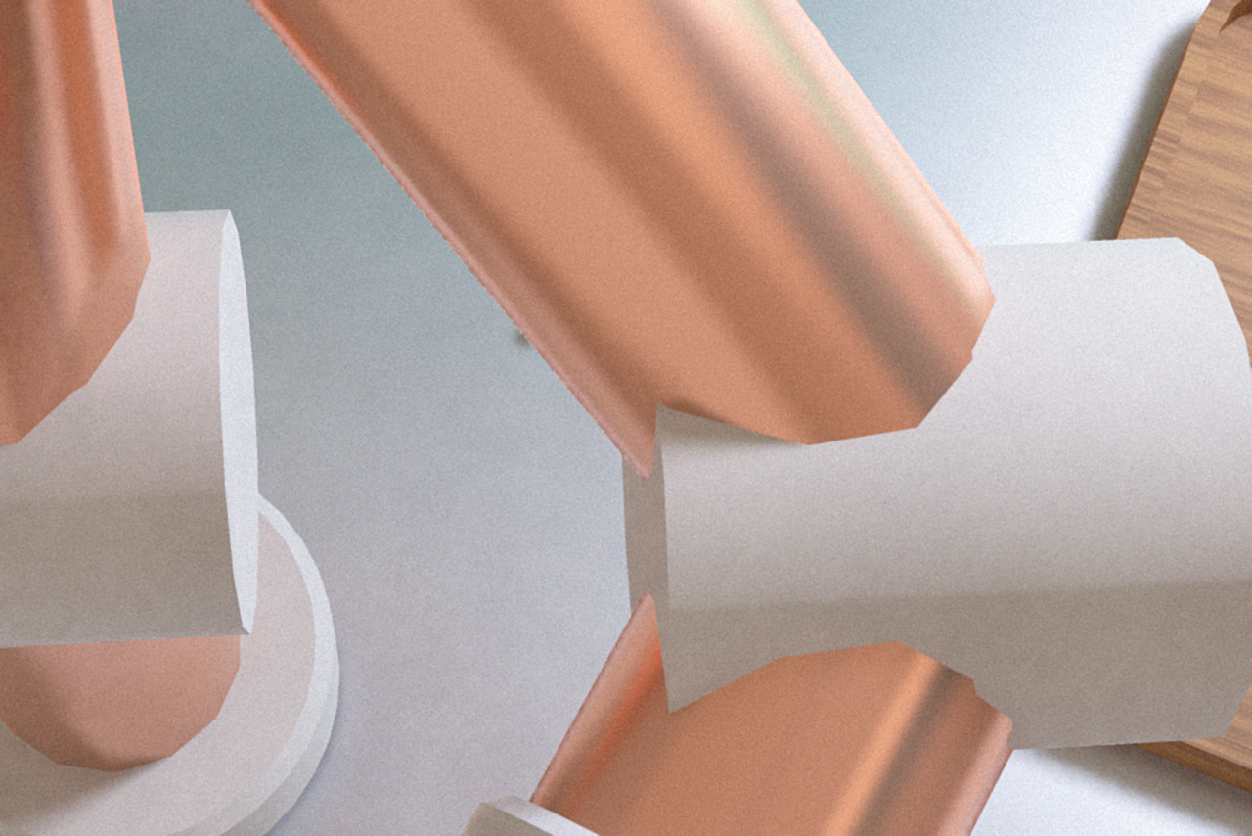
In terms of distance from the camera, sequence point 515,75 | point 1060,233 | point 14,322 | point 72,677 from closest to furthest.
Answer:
point 515,75
point 14,322
point 72,677
point 1060,233

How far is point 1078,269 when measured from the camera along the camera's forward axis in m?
0.364

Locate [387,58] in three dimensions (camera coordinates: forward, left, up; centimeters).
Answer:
(32.0, 3.1, 4.7)

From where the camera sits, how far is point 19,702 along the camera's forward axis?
1.707ft

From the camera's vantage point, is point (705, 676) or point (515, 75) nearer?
point (515, 75)

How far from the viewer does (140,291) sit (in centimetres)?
42.4

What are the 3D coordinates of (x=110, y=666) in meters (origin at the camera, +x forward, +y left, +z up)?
(0.499, 0.105, -0.051)

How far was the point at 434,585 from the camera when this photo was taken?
0.630 m

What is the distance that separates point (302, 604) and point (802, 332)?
10.96 inches

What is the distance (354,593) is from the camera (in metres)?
0.628

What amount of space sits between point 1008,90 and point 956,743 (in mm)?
373

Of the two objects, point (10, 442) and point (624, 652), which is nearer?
point (624, 652)

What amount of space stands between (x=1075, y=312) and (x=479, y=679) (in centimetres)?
29.6

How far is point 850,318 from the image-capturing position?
0.338 m

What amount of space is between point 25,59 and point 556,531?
28.9 centimetres

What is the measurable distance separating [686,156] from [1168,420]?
8.0cm

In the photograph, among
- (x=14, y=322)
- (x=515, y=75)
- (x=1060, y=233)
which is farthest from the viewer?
(x=1060, y=233)

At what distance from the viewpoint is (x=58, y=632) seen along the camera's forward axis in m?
0.438

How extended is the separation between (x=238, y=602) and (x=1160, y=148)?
13.20 inches

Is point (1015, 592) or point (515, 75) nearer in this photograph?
point (515, 75)

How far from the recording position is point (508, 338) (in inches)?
25.84

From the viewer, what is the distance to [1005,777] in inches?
24.38

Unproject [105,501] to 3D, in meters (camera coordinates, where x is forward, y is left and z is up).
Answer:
(0.417, 0.089, -0.014)
